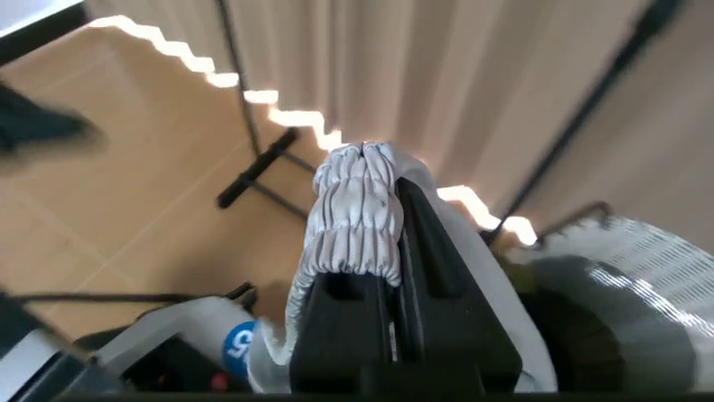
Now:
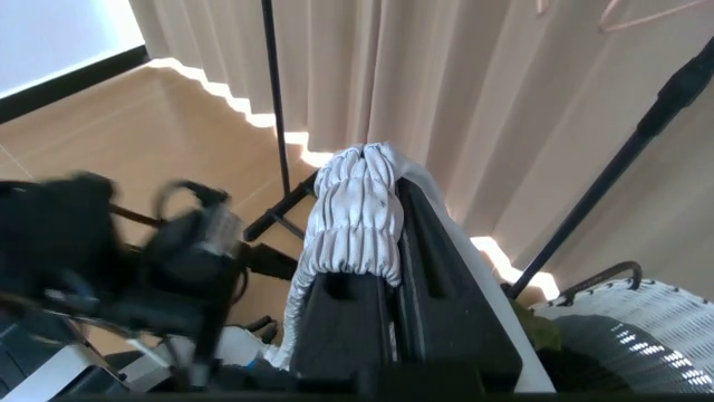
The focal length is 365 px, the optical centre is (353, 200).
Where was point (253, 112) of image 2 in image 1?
[217, 71]
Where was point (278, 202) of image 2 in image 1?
[249, 166]
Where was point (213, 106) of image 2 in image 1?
[168, 67]
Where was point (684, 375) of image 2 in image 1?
[649, 304]
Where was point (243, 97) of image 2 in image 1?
[206, 56]
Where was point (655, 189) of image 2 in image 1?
[626, 127]
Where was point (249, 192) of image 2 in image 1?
[218, 158]
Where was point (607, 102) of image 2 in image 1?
[579, 38]
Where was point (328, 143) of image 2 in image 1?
[297, 101]
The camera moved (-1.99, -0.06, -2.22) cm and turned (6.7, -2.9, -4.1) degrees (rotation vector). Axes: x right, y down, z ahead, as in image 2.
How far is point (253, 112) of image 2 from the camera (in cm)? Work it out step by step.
Same point in image 1: (217, 71)
Lens distortion: small
Without the rotation = (217, 71) rotated by (-6.7, 2.9, 4.1) degrees = (249, 111)
Disparity in x = 249 - 253 = -4 px, too small to triangulate
Depth ~ 138.2 cm
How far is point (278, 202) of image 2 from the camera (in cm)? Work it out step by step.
Same point in image 1: (249, 166)
Lens distortion: small
Without the rotation = (249, 166) rotated by (-6.7, 2.9, 4.1) degrees = (270, 202)
Disparity in x = 270 - 278 = -8 px, too small to triangulate
Depth ~ 119.0 cm
